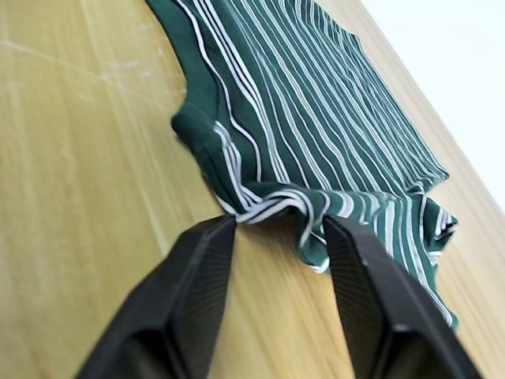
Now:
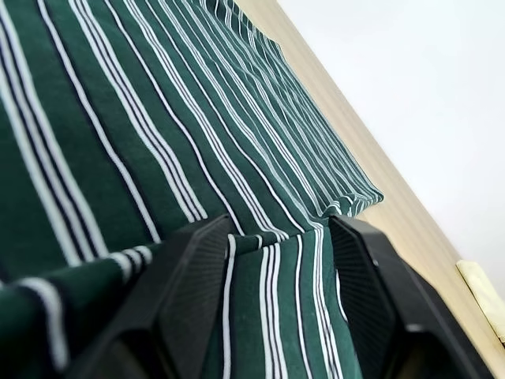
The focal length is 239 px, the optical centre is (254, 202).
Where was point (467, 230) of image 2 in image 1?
out of view
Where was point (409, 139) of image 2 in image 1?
[494, 125]
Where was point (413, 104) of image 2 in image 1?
[502, 87]
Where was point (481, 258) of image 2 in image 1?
out of view
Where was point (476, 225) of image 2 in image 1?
out of view
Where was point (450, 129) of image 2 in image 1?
out of view
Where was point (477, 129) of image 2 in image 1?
out of view
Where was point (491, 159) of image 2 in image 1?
out of view
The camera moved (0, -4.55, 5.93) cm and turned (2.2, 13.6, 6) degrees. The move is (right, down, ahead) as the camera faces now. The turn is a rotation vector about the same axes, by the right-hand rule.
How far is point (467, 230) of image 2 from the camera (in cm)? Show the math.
Match in image 1: out of view, so can't triangulate
Estimated depth ~ 57.3 cm
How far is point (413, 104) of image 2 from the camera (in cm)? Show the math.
Match in image 1: (502, 87)
Lens distortion: too large to triangulate
Estimated depth ~ 56.9 cm
